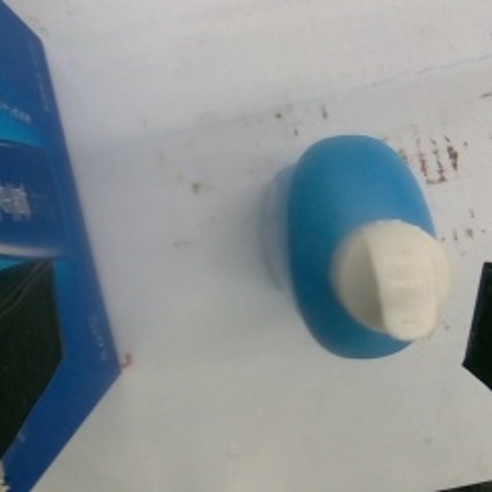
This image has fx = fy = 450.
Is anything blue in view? Yes, there are blue things in view.
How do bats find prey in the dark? Many bats use echolocation, making sounds and listening for the echoes.
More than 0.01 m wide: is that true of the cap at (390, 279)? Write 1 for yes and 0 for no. 1
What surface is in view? A scuffed, stained white surface
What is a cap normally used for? It closes a container so that the contents don't spill.
